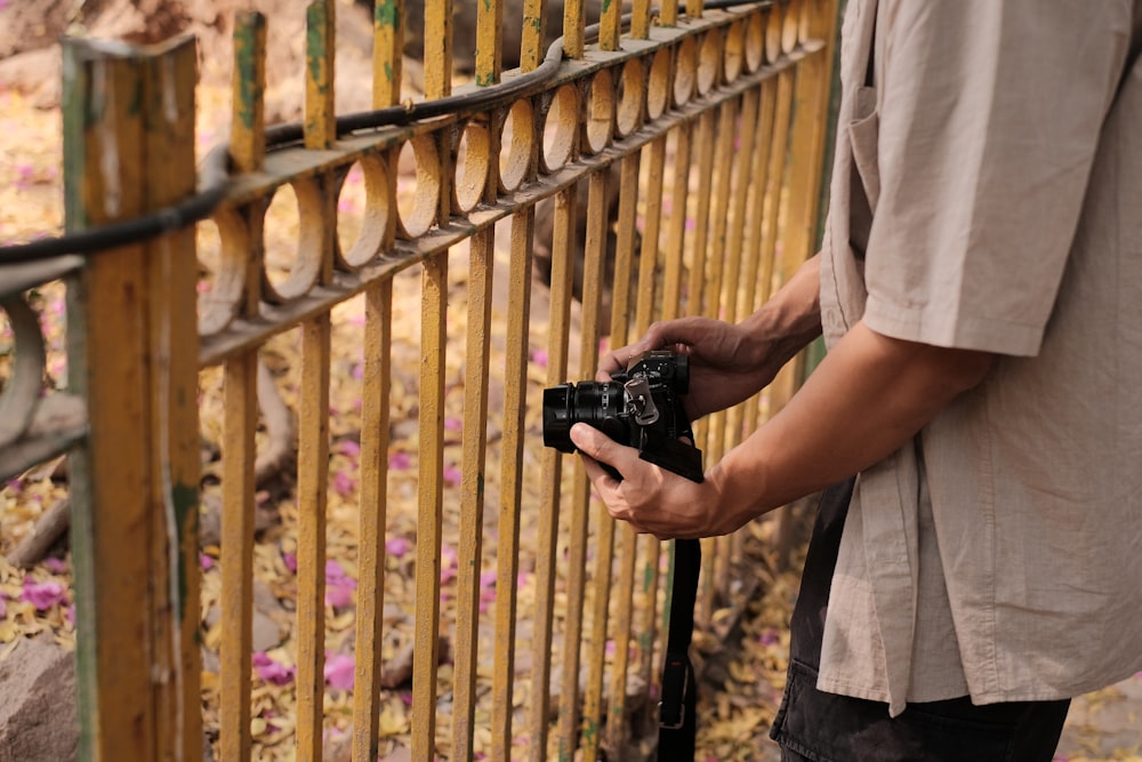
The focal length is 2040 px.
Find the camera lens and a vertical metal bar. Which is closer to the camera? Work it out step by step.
Camera lens: pixel (582, 410), depth ~ 176.5 cm
Vertical metal bar: pixel (314, 406), depth ~ 158.4 cm
Depths: 158.4 < 176.5
Closer to the camera: vertical metal bar
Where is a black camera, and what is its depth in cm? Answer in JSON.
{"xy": [630, 412], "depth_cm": 175.1}
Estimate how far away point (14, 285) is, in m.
1.273
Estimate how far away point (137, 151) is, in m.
1.313
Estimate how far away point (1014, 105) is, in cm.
142.9
